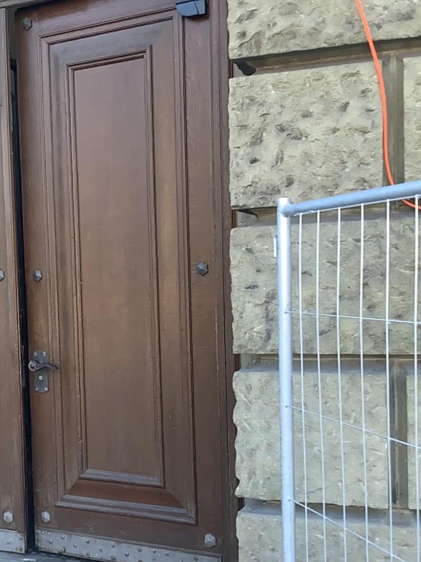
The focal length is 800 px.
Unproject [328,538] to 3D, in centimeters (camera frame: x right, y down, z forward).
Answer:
(40, 88, 272)

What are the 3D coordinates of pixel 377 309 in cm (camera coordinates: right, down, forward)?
(53, 9, 259)

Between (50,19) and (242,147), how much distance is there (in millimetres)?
1750

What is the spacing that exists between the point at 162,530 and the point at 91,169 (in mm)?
1794

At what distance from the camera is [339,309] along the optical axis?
2.67 meters

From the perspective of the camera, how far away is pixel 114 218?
3.88 m

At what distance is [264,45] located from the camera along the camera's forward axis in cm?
273

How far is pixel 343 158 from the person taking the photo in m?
2.69

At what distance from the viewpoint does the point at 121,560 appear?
3.83 meters

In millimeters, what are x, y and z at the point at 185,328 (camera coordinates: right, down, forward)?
(-116, 219, 3721)

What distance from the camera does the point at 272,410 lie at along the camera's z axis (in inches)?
109

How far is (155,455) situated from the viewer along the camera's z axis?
12.5 ft

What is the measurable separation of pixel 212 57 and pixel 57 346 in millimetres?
1604

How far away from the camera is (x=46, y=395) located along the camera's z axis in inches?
160

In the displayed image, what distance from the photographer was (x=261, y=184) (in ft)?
8.92
